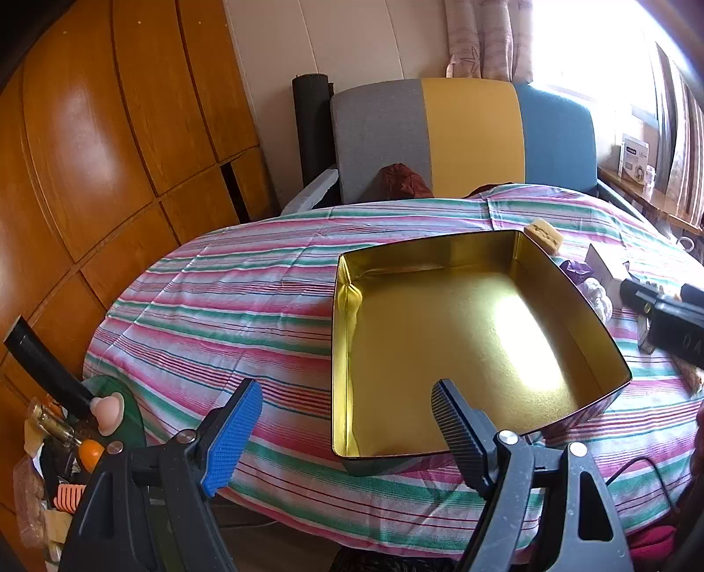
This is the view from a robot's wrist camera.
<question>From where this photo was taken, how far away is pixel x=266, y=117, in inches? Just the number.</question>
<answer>45.6</answer>
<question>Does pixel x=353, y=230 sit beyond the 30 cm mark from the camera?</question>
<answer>yes</answer>
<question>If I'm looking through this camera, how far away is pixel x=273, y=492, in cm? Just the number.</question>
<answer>19.9</answer>
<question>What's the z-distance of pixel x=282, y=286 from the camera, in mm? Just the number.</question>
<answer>434</answer>
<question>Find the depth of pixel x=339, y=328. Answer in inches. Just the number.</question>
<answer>11.3</answer>
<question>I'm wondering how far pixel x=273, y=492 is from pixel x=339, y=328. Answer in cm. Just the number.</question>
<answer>18.1</answer>
